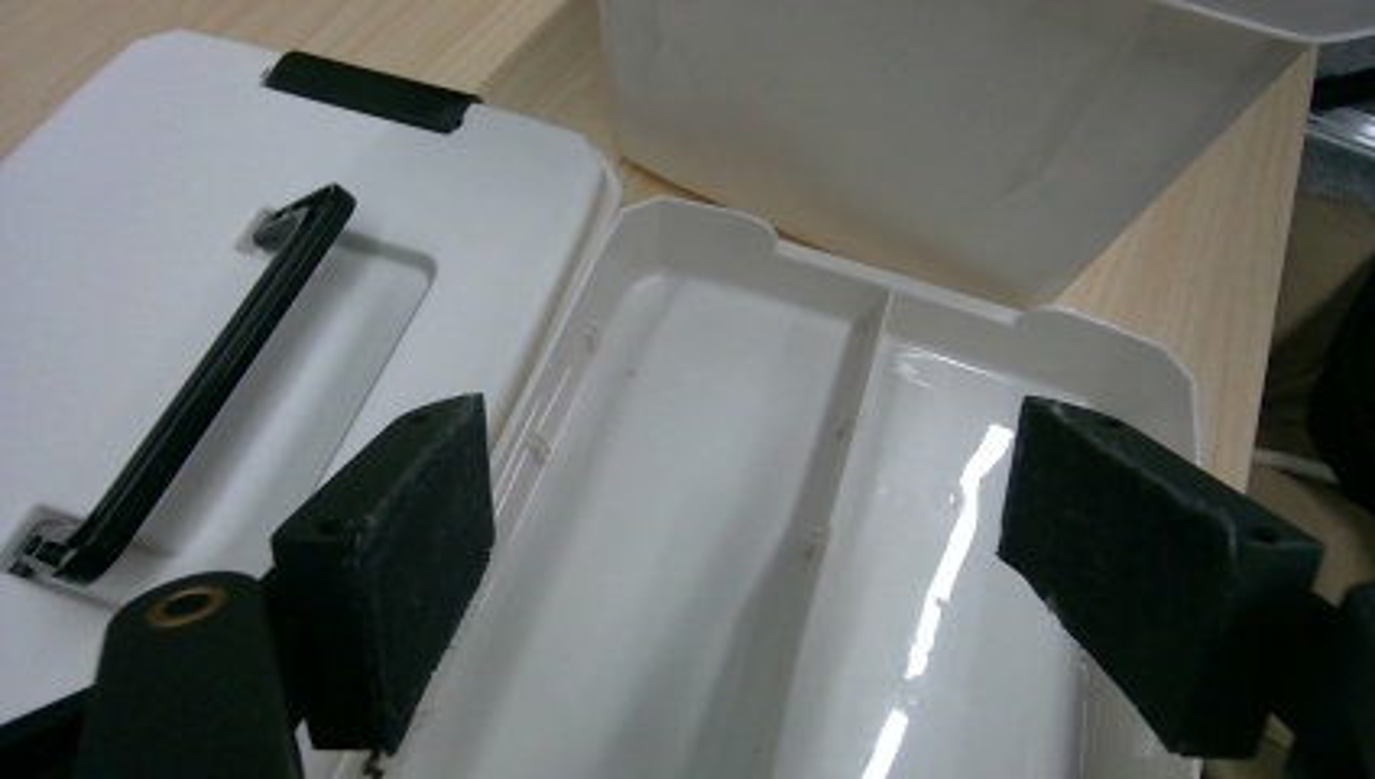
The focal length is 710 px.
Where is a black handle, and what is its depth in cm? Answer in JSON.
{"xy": [303, 228], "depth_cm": 17.8}
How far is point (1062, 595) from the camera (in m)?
0.090
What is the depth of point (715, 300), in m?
0.231
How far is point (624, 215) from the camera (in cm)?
20.9
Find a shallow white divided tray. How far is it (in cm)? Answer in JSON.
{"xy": [750, 615], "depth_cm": 19.0}
